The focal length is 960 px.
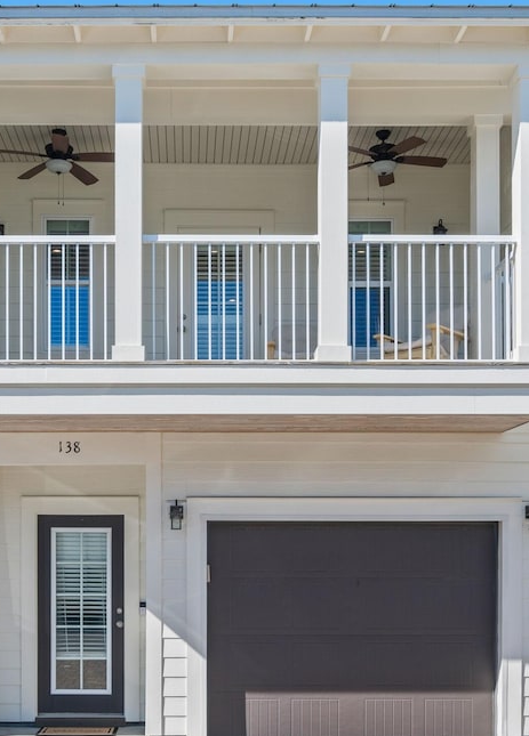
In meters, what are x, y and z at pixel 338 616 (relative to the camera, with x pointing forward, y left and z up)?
(7.99, -0.61, -2.05)

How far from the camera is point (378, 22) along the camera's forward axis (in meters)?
7.01

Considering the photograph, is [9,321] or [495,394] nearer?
[495,394]

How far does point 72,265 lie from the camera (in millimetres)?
9209

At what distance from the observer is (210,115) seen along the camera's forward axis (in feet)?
25.8

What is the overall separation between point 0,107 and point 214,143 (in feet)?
6.76

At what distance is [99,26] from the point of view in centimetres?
702

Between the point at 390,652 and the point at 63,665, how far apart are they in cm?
290

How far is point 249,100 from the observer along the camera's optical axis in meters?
7.84

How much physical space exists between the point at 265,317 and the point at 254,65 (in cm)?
221

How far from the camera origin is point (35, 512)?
863 cm

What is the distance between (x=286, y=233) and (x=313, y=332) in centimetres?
109

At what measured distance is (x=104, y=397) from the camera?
6938mm

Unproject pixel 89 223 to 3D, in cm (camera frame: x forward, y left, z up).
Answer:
(937, 172, 142)

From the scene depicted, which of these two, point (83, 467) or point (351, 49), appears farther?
point (83, 467)

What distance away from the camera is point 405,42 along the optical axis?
287 inches

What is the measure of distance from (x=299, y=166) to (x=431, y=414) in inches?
139

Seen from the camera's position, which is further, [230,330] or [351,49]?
[230,330]

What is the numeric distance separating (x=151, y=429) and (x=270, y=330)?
2171mm

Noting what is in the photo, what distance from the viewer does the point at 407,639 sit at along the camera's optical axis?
26.2ft

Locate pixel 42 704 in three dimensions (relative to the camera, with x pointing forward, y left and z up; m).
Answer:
(8.51, 1.97, -2.99)
